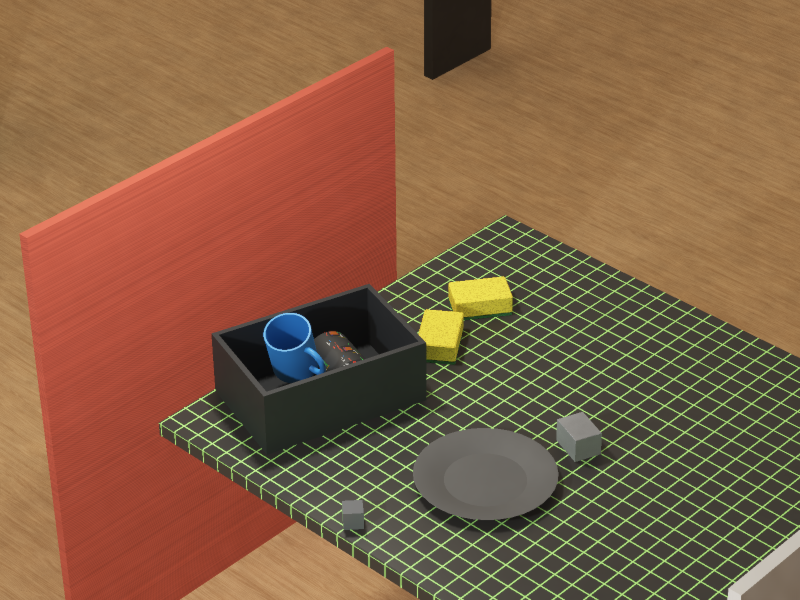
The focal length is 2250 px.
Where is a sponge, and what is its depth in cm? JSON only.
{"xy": [442, 335], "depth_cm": 389.8}
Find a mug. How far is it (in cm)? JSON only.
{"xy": [292, 348], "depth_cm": 380.9}
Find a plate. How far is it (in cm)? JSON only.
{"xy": [485, 474], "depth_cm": 364.0}
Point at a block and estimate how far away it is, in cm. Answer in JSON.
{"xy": [352, 514], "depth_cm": 352.0}
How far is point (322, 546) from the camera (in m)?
4.642
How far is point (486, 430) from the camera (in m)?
3.714
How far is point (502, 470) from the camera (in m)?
3.648
